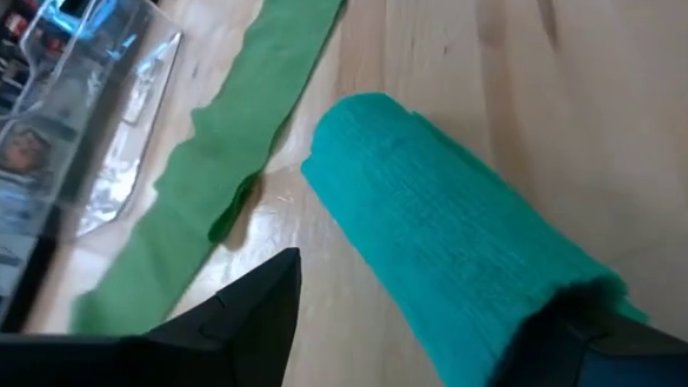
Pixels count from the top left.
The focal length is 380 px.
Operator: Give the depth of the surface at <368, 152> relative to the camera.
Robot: 11.8cm
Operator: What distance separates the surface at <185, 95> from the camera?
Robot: 33.0cm
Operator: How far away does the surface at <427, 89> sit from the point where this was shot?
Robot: 16.5cm
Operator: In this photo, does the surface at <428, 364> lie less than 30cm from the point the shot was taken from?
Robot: Yep
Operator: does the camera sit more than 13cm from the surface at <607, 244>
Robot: Nope
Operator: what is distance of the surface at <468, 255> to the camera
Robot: 8.9cm
